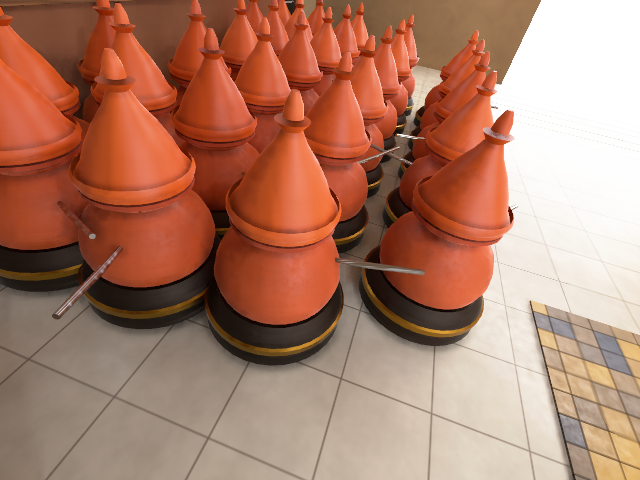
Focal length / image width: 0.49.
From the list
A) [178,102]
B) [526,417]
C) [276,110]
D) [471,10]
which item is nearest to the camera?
[526,417]

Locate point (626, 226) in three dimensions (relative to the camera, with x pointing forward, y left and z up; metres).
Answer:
(2.880, -2.698, 0.119)

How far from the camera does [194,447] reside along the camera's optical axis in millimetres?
1158

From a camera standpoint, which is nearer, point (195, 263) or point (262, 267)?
point (262, 267)

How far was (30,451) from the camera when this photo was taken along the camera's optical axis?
3.549 ft

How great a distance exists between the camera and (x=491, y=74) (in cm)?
175.1

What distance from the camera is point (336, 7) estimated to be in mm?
6759

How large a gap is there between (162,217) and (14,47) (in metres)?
1.102

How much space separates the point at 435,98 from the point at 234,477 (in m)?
3.901

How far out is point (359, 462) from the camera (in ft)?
3.933

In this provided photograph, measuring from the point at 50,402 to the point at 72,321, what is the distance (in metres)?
0.359

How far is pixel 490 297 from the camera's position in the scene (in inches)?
76.87

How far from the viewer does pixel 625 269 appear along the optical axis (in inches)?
93.69

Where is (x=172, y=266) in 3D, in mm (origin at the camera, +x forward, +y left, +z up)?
(1347, 608, -109)

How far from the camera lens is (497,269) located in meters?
2.162

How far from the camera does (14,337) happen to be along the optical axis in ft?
4.450

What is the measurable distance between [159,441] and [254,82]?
194.0cm

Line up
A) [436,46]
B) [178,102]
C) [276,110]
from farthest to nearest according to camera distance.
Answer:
[436,46] > [178,102] > [276,110]

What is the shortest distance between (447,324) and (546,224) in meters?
1.803

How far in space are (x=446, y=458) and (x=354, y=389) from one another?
417mm

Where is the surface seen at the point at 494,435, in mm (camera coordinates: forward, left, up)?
(1344, -717, -803)

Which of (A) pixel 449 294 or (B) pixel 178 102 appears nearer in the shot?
(A) pixel 449 294

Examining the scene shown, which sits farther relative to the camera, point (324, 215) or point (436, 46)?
point (436, 46)
